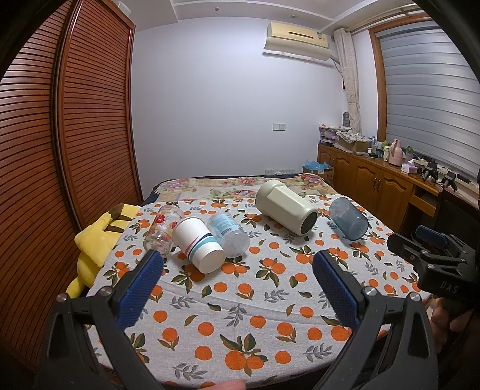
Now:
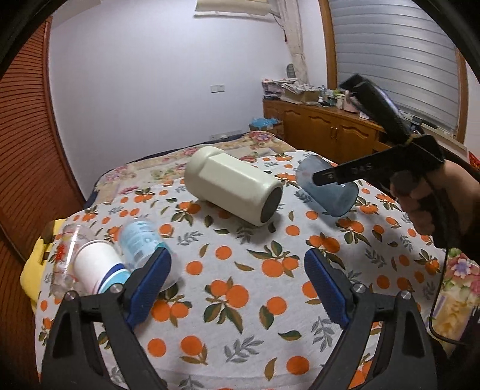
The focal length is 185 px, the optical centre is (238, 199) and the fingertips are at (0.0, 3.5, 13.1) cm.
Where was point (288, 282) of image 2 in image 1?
[310, 267]
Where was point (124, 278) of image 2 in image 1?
[214, 241]
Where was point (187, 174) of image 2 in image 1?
[259, 195]
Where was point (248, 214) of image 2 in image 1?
[293, 225]
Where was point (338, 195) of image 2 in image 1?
[352, 223]
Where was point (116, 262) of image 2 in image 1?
[208, 232]
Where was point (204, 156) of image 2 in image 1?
[272, 185]
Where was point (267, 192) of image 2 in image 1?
[307, 213]
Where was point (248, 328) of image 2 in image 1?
[281, 285]
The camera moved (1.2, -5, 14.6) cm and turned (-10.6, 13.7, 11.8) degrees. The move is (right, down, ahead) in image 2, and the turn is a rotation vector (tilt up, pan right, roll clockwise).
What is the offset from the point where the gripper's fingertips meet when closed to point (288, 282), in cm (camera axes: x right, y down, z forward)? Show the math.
In image 1: (310, 267)
Lens distortion: large, but it has little effect on this depth
Corrected for the turn = (310, 267) rotated by (10.6, -13.7, -11.8) degrees = (268, 217)
Shift in y = 217 - 282 = -65 px
Pixels from centre = 217 - 199 = 18 px
Depth = (focal length · move down - pixels from centre · move ahead) / shift = (185 · (-5) - 18 · 14.6) / (-65) = (-925 - 262.8) / (-65) = -1187.8 / (-65) = 18.3 cm
Right of the camera ≈ 5.4 cm
Down from the camera ≈ 9.2 cm
From the fingertips = (right, down, depth) - fingertips = (5.4, 9.2, 18.3) - (0.0, 3.5, 13.1) = (5.4, 5.7, 5.2) cm
Between the fingers? no
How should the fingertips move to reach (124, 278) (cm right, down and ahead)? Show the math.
In image 1: (214, 241)
Lens distortion: too large to triangulate
Depth by eye ≈ 14.3 cm
Right of the camera ≈ -11.2 cm
Down from the camera ≈ 7.8 cm
From the fingertips = (right, down, depth) - fingertips = (-11.2, 7.8, 14.3) - (0.0, 3.5, 13.1) = (-11.2, 4.3, 1.2) cm
Between the fingers? no
